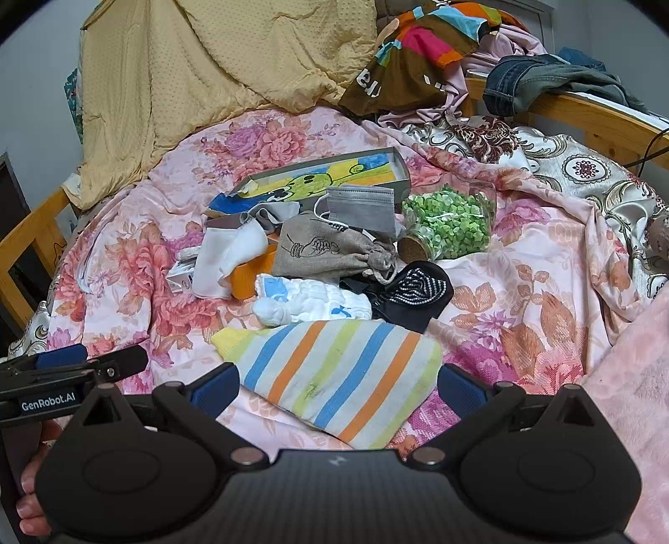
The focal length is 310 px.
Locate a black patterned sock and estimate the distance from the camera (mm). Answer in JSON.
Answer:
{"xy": [418, 289], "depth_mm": 326}

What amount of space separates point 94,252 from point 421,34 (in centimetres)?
87.5

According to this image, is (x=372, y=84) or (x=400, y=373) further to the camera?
(x=372, y=84)

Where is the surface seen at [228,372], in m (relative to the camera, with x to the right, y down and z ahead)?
(-0.044, 0.032, 0.114)

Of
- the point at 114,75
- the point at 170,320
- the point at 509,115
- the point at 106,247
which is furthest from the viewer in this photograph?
the point at 114,75

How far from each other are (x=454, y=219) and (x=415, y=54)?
55.5 cm

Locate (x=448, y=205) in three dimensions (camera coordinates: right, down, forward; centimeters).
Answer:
(14.6, -11.3, 38.6)

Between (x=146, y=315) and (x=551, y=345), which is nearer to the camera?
(x=551, y=345)

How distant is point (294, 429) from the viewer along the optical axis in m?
0.218

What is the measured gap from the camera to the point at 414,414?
232mm

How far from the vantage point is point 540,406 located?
74 millimetres

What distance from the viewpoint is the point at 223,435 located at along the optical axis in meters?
0.063

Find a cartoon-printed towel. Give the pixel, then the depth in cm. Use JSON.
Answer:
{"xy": [318, 180], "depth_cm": 63.1}

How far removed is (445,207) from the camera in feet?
1.271

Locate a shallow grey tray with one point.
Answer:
(402, 161)

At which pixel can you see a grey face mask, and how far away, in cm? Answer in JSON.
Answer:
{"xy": [362, 207], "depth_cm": 31.8}

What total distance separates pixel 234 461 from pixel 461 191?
44.0 cm

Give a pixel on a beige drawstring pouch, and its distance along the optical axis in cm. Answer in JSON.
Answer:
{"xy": [330, 247], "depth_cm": 34.6}

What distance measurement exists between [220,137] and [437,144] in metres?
0.600

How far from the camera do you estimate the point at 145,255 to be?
0.416m

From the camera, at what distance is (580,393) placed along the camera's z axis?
0.071 m

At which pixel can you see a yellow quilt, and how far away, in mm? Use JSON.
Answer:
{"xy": [218, 55], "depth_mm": 788}

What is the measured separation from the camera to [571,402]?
70 millimetres
